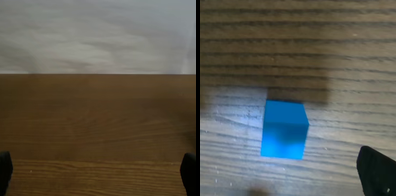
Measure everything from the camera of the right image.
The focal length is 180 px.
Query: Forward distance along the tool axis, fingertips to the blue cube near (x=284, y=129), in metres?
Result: About 0.007 metres
